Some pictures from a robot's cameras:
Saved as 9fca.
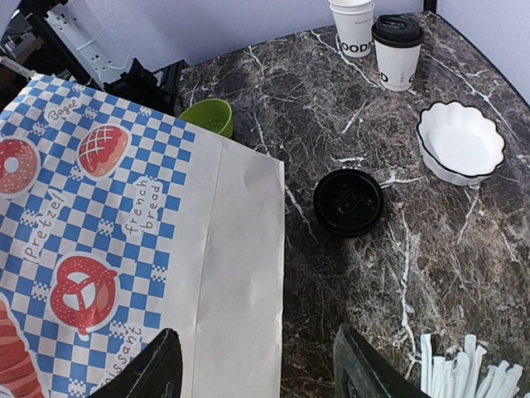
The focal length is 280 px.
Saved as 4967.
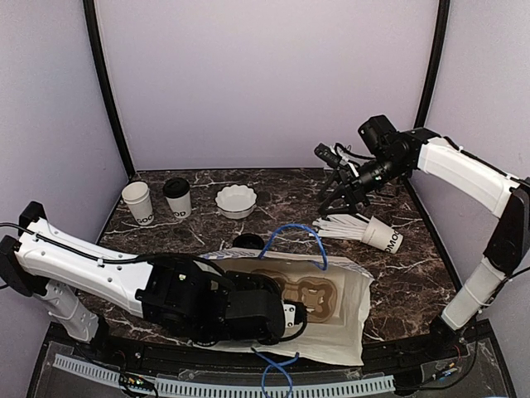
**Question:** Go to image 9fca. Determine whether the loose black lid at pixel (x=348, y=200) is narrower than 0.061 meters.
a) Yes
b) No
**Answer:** b

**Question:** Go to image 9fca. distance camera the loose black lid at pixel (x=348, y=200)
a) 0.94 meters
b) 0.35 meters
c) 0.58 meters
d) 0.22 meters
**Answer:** b

